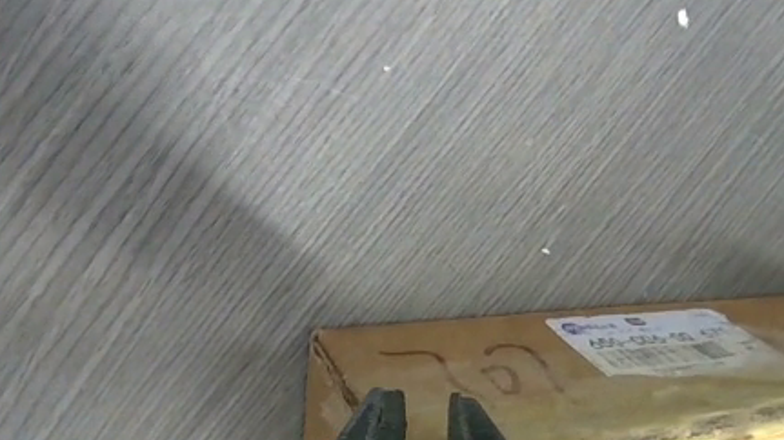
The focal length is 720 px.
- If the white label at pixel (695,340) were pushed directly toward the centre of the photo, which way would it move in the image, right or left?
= left
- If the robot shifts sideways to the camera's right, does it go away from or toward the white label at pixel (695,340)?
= toward
